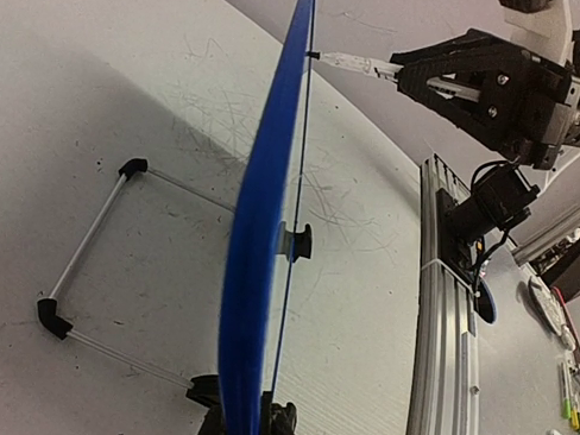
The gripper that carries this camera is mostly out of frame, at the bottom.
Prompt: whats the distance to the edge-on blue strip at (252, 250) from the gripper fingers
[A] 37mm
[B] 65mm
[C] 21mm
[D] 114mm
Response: [B]

